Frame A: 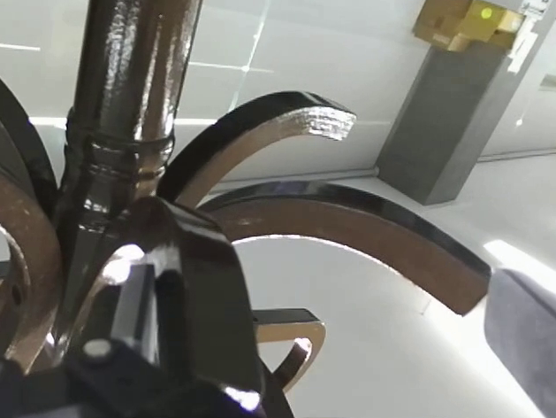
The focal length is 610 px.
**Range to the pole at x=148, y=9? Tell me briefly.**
The pole at x=148, y=9 has a depth from the camera of 0.20 m.

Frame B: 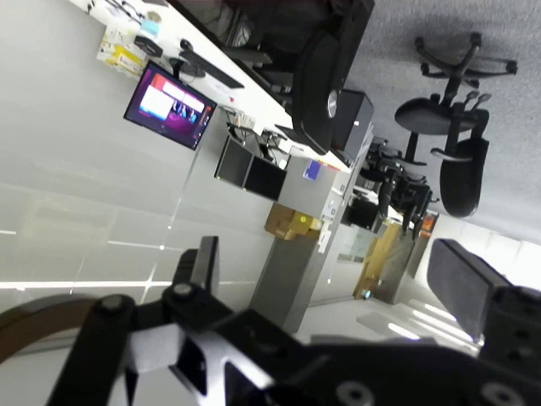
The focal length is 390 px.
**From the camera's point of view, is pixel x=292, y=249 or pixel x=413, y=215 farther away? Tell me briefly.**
Of pixel x=413, y=215 and pixel x=292, y=249, the one sitting further away is pixel x=413, y=215.

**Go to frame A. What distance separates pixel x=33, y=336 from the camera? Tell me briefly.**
The depth of pixel x=33, y=336 is 0.25 m.

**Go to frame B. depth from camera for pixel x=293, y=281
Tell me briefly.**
Measured from the camera, pixel x=293, y=281 is 4.59 m away.

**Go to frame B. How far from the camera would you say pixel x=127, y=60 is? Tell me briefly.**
Relative to the camera, pixel x=127, y=60 sits at a depth of 2.18 m.

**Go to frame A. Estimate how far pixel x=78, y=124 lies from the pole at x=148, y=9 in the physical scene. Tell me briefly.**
The distance separating the pole at x=148, y=9 and pixel x=78, y=124 is roughly 0.05 m.

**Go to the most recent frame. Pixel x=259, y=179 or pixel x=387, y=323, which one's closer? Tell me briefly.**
Of pixel x=387, y=323 and pixel x=259, y=179, the shallower in depth is pixel x=259, y=179.

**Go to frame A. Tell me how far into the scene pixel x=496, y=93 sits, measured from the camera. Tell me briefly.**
The range from the camera to pixel x=496, y=93 is 4.54 m.

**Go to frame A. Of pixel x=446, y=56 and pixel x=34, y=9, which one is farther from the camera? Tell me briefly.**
Of pixel x=34, y=9 and pixel x=446, y=56, the one sitting further away is pixel x=446, y=56.

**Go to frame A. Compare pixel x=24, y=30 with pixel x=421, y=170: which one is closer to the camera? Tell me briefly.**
Comparing pixel x=24, y=30 with pixel x=421, y=170, the nearer to the camera is pixel x=24, y=30.

